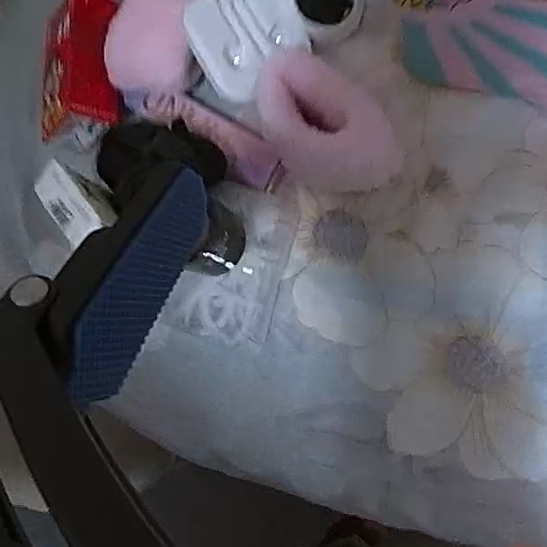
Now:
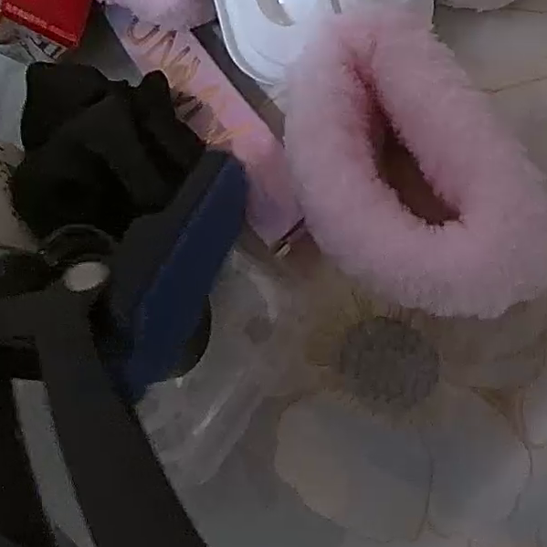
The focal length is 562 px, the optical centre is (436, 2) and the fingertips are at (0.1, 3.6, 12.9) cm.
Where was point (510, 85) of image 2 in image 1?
[363, 73]
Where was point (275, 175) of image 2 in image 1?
[255, 151]
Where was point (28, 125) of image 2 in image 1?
[113, 163]
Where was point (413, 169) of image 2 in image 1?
[323, 124]
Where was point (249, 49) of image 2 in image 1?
[228, 88]
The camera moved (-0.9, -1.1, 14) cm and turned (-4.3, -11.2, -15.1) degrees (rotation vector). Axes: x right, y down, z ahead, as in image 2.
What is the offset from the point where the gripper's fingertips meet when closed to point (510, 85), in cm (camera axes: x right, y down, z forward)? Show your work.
In image 1: (363, 73)
Lens distortion: small
Without the rotation = (363, 73) rotated by (4.3, 11.2, 15.1) degrees = (462, 24)
Shift in y = 24 − 85 = -61 px
Pixels from centre = 24 − 2 = 22 px
Depth = (focal length × move down − pixels from centre × move ahead) ÷ shift = (562 × (-1.1) − 22 × 14) ÷ (-61) = (-618.2 − 308) ÷ (-61) = -926.2 ÷ (-61) = 15.2 cm
Right of the camera = (x − centre x) × depth ÷ focal length = (510 − 436) × 15.2 ÷ 562 = 2.0 cm
Down from the camera = (y − centre y) × depth ÷ focal length = (85 − 2) × 15.2 ÷ 562 = 2.2 cm
From the fingertips = (right, down, depth) − fingertips = (2.0, 2.2, 15.2) − (0.1, 3.6, 12.9) = (1.9, -1.4, 2.3) cm
Between the fingers? no
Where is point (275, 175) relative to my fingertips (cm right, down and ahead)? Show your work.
In image 1: (255, 151)
Lens distortion: large, but it has little effect on this depth
Without the rotation = (255, 151) rotated by (4.3, 11.2, 15.1) degrees = (346, 66)
Shift in y = 66 − 175 = -109 px
Pixels from centre = 66 − 2 = 64 px
Depth = (focal length × move down − pixels from centre × move ahead) ÷ shift = (562 × (-1.1) − 64 × 14) ÷ (-109) = (-618.2 − 896) ÷ (-109) = -1514.2 ÷ (-109) = 13.9 cm
Right of the camera ≈ -4.3 cm
Down from the camera ≈ 4.6 cm
From the fingertips = (right, down, depth) − fingertips = (-4.3, 4.6, 13.9) − (0.1, 3.6, 12.9) = (-4.4, 1.0, 1.0) cm
Between the fingers? maybe
